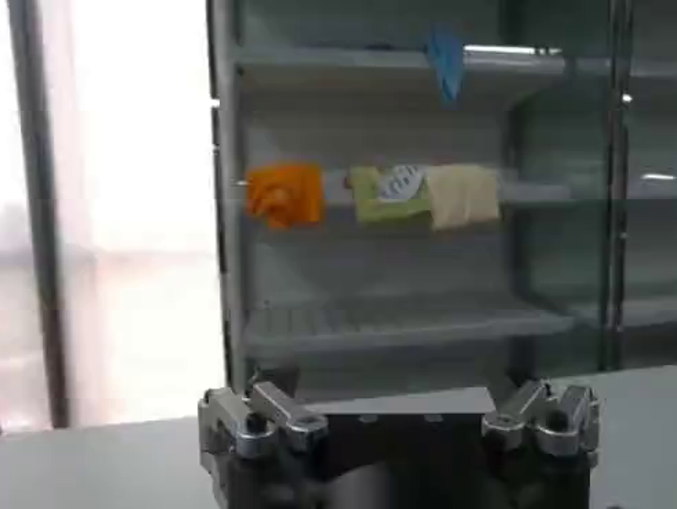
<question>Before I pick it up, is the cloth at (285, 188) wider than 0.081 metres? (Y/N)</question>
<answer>Y</answer>
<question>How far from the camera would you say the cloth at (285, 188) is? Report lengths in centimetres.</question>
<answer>108.8 centimetres</answer>
